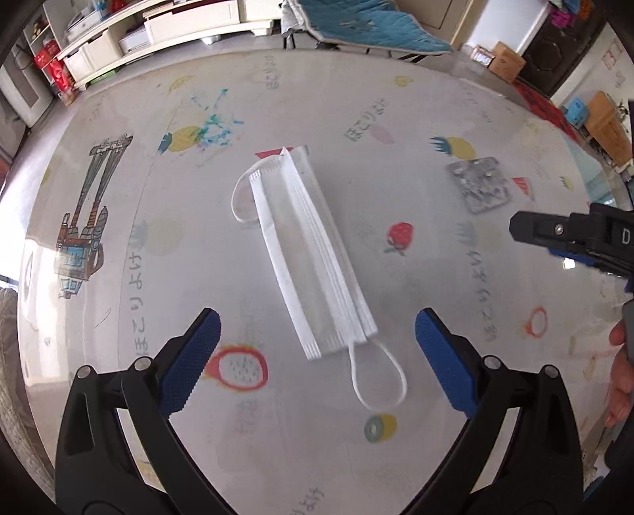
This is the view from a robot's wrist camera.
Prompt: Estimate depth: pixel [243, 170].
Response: It's 7.0 inches away.

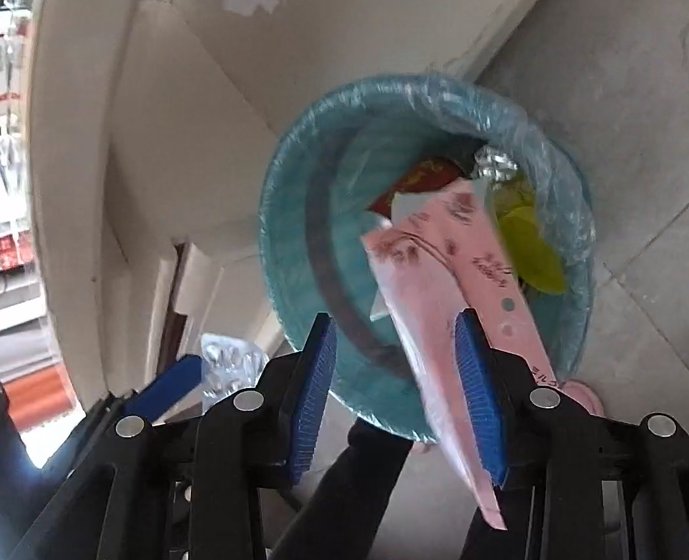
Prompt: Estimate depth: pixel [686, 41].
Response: It's 9.1 inches away.

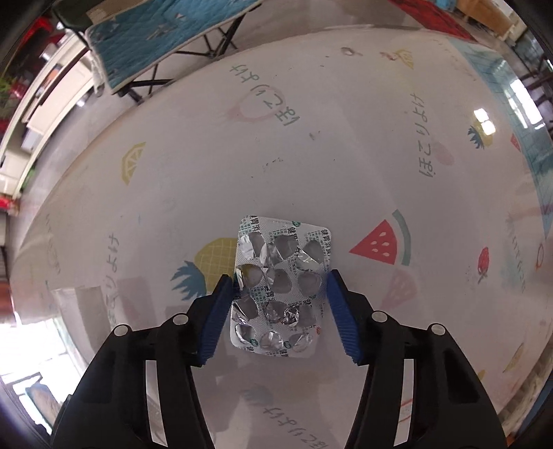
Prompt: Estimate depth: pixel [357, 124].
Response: It's 5.6 inches away.

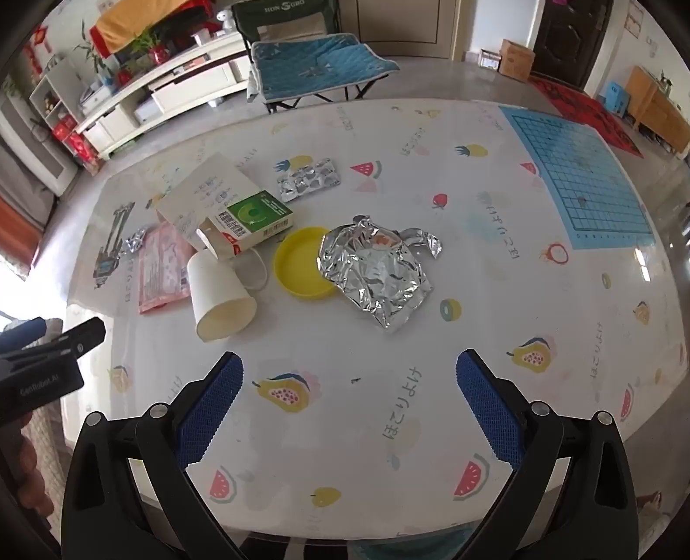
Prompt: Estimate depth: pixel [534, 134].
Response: It's 15.3 inches away.

